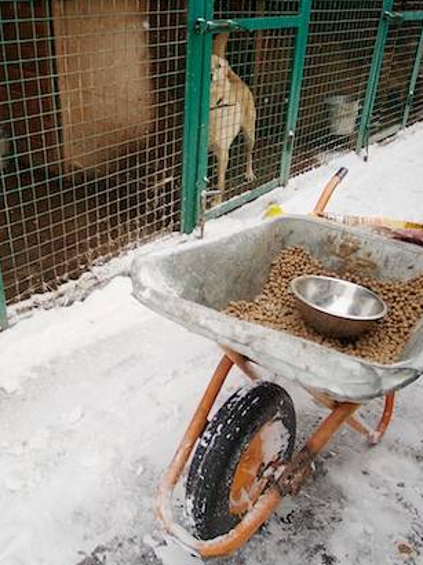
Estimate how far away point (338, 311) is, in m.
1.871
